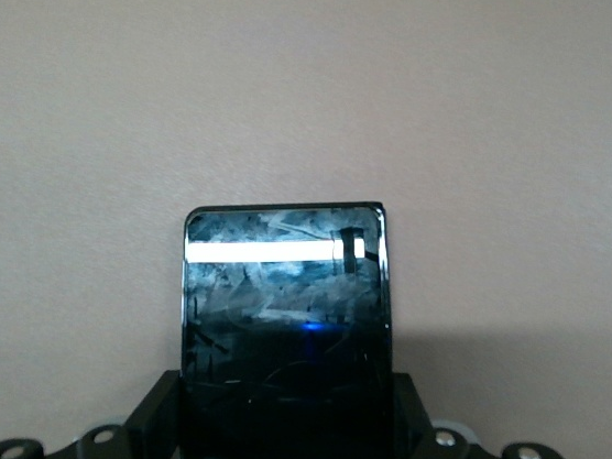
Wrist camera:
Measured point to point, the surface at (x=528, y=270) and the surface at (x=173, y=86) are 15.2 cm apart.
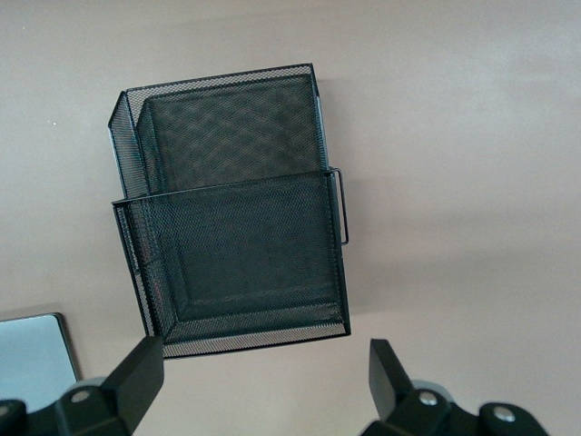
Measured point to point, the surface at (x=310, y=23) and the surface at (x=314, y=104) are 11.2 cm apart.
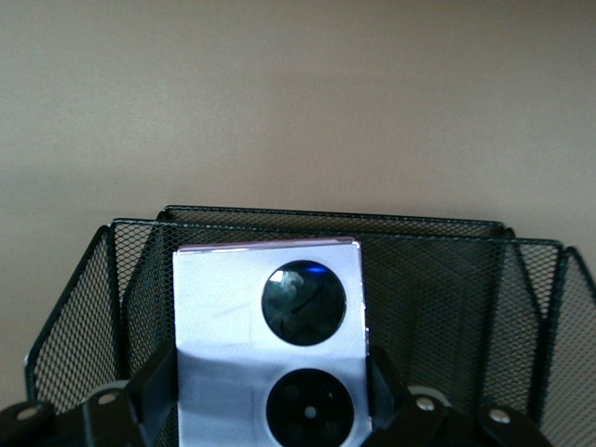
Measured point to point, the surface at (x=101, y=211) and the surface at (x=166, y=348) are 16.4 cm apart.
